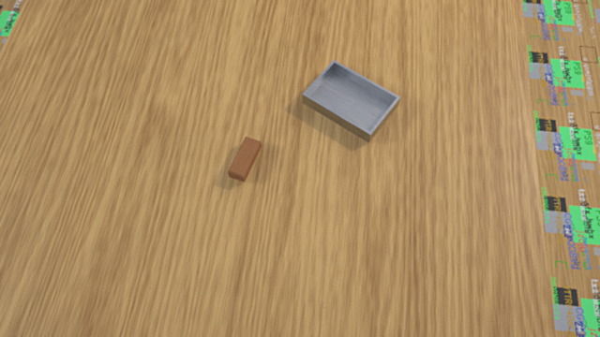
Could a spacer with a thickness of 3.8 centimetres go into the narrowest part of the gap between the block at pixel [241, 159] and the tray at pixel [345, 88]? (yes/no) Yes.
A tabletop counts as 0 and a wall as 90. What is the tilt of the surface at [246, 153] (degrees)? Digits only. 0
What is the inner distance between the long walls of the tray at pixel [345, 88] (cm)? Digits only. 5.3
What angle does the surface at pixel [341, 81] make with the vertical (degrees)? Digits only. 89
